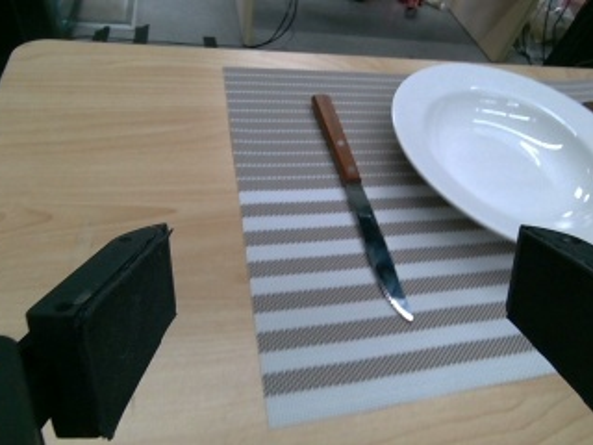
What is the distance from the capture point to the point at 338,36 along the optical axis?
187.1cm

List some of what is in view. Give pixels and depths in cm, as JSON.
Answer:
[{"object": "knife", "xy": [362, 208], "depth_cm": 28.7}]

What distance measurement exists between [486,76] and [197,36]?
5.169ft

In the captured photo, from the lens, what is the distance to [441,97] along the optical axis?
347 millimetres

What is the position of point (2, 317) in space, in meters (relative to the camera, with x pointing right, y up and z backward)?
(-0.154, -0.050, -0.213)

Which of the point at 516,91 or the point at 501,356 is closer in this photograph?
the point at 501,356

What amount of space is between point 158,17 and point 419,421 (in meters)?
1.916

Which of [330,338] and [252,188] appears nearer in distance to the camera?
[330,338]

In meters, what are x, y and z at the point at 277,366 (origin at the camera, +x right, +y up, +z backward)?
(-0.010, -0.077, -0.217)

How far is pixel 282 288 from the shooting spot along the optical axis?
9.64 inches

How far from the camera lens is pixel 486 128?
1.179ft

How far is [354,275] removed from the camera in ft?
0.844

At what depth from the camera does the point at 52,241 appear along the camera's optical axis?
243 mm

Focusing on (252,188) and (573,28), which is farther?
(573,28)

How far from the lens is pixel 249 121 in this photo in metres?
0.331

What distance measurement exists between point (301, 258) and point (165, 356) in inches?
3.85

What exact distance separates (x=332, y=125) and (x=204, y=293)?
175 mm

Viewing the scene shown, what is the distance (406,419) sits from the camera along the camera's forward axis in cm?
20.9
